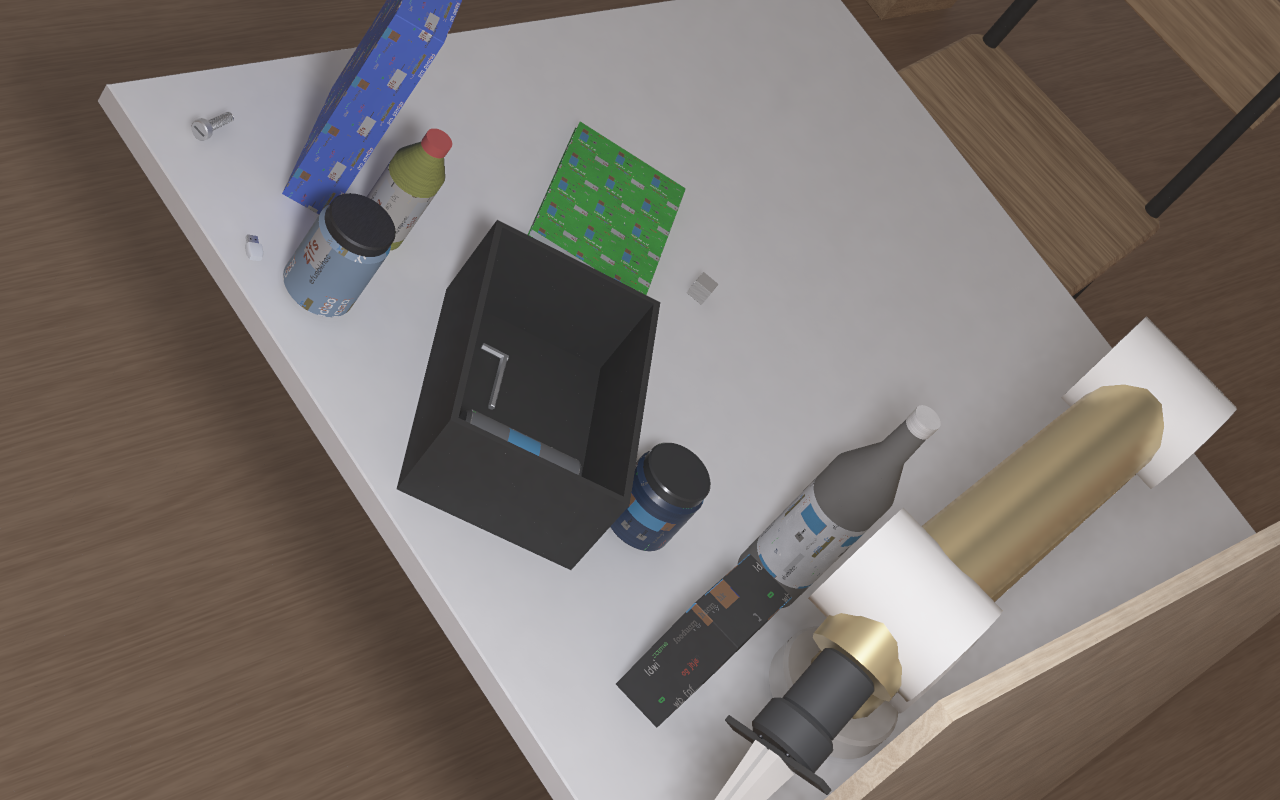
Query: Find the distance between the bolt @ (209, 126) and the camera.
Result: About 2.53 meters.
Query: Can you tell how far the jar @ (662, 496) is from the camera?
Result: 2.45 meters from the camera.
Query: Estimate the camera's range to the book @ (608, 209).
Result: 2.81 meters.
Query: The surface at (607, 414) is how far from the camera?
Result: That's 2.55 meters.
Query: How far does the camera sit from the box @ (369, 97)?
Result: I'd say 2.45 meters.
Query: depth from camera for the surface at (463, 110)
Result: 2.80 meters, roughly.
